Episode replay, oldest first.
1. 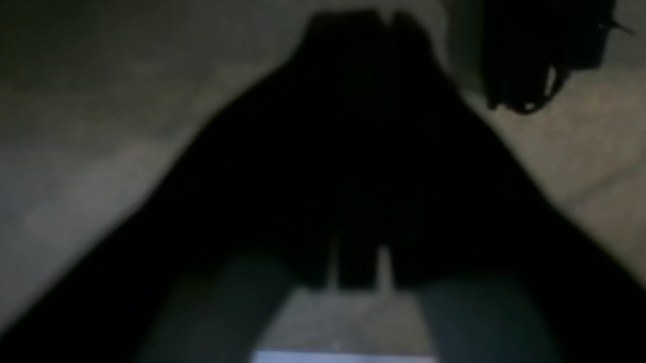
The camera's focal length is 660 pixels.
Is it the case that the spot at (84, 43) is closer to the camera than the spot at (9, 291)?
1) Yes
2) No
1) Yes
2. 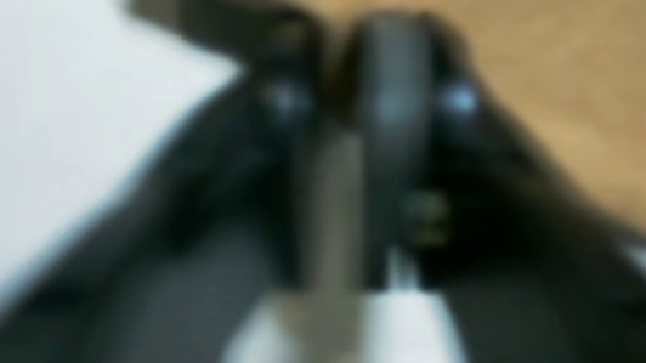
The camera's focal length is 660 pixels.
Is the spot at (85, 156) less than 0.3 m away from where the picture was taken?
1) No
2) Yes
2) Yes
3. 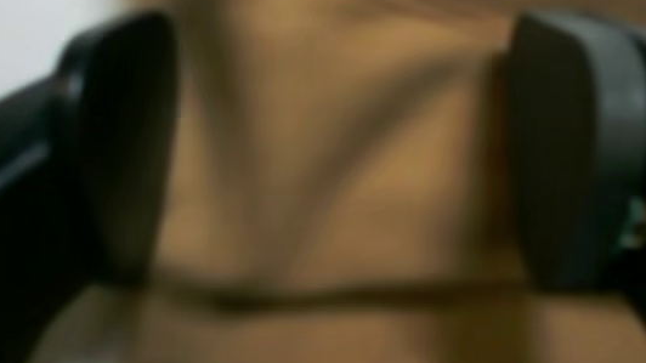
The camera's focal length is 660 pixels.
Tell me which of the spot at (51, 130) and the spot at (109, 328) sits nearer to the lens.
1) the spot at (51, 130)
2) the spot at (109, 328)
1) the spot at (51, 130)
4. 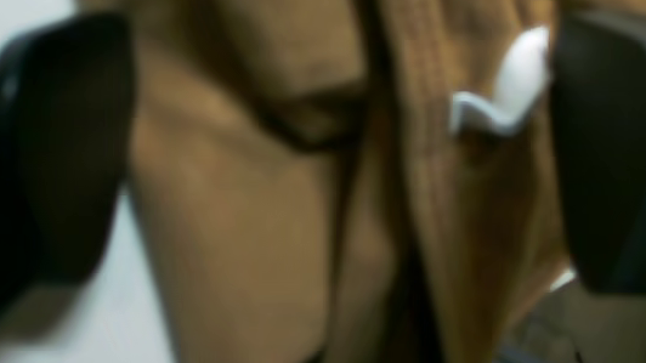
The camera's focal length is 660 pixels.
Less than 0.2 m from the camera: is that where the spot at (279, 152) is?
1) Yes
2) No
1) Yes
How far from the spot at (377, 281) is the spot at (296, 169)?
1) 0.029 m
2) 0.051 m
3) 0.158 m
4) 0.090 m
1) 0.029 m
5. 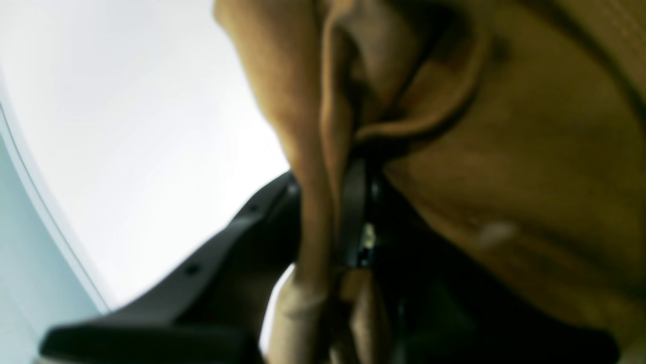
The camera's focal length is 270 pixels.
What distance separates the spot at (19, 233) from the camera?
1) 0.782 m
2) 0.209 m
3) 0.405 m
3) 0.405 m
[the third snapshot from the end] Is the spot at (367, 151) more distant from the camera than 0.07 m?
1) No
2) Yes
2) Yes
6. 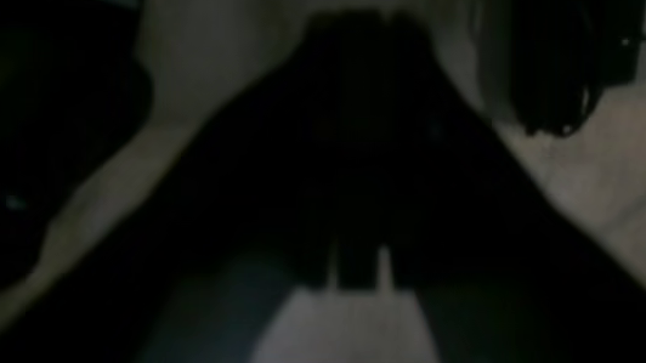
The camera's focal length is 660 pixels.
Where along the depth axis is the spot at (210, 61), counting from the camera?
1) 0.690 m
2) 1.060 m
1) 0.690 m
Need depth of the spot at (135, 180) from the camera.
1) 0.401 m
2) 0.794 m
2) 0.794 m
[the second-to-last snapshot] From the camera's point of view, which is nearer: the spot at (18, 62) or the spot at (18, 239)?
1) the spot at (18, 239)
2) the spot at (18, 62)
2) the spot at (18, 62)
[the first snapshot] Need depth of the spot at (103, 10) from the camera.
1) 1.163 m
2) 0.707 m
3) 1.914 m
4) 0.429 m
2) 0.707 m
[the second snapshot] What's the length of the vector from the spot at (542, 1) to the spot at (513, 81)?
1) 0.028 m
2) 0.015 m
2) 0.015 m
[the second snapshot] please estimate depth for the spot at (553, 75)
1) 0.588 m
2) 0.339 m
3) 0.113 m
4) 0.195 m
3) 0.113 m
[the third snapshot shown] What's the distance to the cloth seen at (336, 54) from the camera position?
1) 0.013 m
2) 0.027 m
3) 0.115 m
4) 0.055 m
3) 0.115 m
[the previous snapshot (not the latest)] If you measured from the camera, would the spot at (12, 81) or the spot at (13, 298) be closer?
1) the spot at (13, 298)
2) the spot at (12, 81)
2) the spot at (12, 81)
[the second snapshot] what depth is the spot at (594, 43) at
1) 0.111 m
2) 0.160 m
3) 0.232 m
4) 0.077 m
1) 0.111 m
